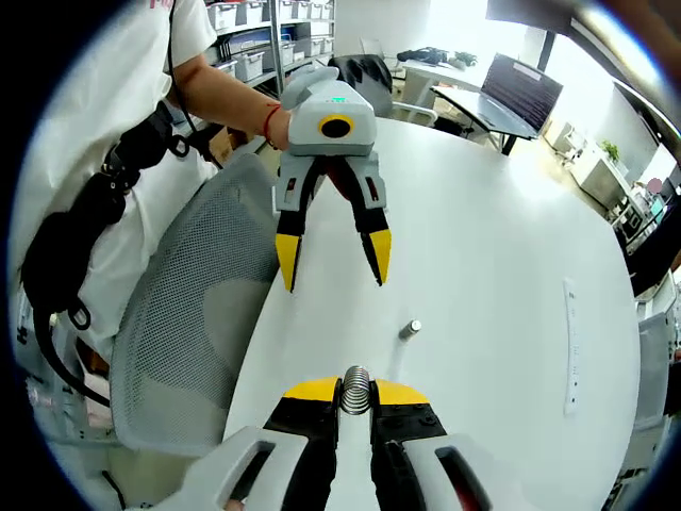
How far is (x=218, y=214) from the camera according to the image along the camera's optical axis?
10.48 inches

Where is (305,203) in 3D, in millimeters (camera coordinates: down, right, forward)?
(-62, -42, 201)

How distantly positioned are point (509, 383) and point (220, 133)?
1802 mm

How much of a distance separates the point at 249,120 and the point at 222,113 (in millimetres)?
47

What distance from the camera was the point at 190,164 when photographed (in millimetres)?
205

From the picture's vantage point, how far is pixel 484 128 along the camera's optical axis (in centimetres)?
45.1

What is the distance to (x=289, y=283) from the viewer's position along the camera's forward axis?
0.655 ft

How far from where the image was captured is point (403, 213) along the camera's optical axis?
1.292 ft

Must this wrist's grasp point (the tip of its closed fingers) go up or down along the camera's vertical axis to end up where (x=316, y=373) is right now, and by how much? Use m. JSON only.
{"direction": "down", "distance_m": 0.071}

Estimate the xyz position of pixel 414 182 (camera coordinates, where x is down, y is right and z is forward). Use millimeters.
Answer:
(-186, 133, 437)

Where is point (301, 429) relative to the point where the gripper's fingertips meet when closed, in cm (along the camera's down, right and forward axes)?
(-1.1, -2.0, -6.7)

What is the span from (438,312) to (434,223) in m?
0.169

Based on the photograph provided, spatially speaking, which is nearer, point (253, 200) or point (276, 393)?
point (276, 393)

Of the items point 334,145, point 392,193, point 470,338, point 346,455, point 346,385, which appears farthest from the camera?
point 392,193

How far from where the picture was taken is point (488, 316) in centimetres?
30.7

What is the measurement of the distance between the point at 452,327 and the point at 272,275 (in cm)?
29.6

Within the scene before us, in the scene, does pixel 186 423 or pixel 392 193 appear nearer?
pixel 186 423

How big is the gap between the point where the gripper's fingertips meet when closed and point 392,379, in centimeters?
17.0

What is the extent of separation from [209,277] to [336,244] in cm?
20.2

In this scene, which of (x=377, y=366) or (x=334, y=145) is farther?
(x=377, y=366)

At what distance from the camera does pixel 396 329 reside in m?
0.299

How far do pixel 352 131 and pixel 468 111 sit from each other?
59.8 cm

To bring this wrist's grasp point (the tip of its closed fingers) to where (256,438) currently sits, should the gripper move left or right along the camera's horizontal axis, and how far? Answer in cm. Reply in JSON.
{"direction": "left", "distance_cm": 3.2}

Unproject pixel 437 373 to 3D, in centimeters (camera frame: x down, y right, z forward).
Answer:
(14.0, 11.8, 27.0)

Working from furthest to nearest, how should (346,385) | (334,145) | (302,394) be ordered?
1. (334,145)
2. (346,385)
3. (302,394)

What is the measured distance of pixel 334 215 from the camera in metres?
0.386

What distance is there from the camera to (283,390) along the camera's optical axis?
0.257m
